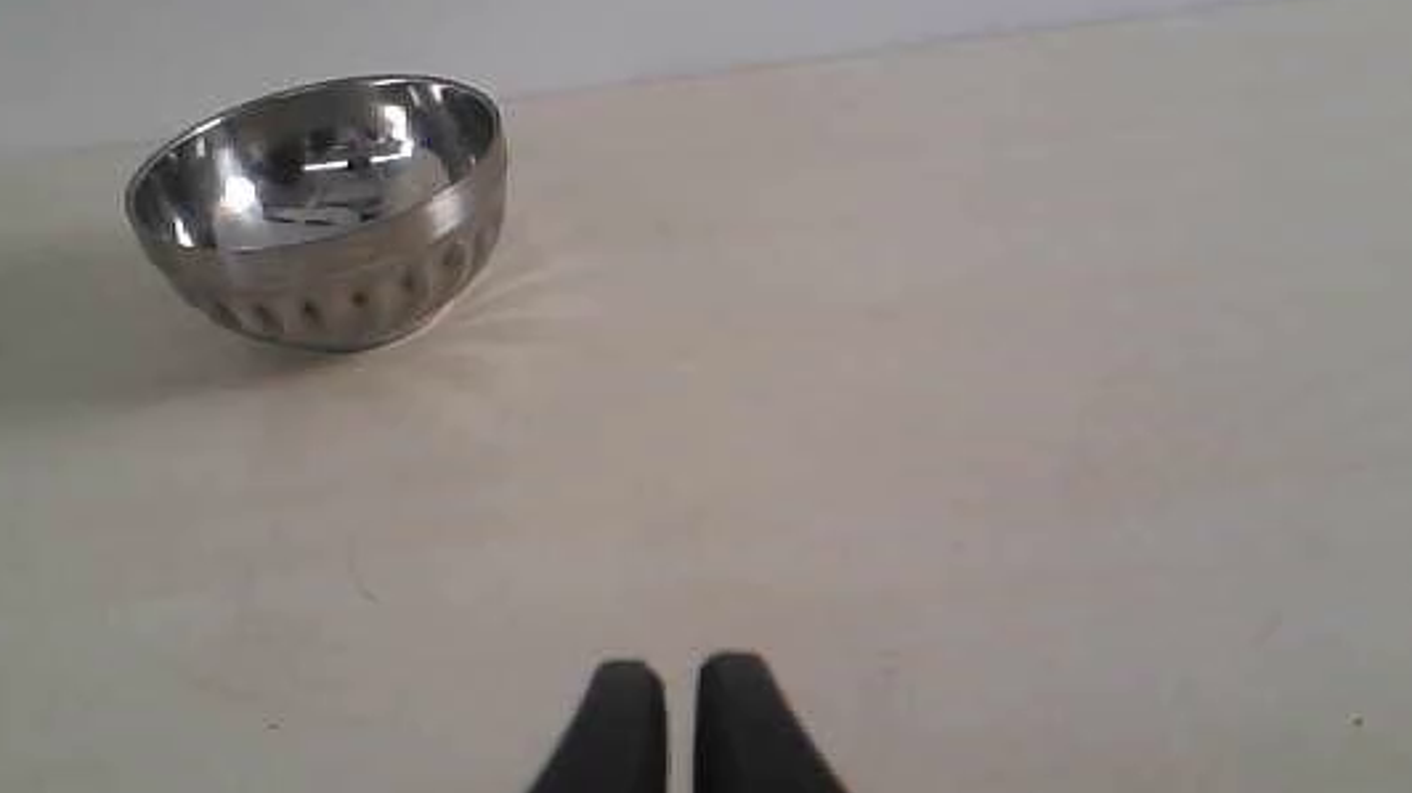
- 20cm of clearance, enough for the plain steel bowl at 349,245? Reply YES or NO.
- YES
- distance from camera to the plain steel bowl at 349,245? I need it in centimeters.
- That's 42.3cm.
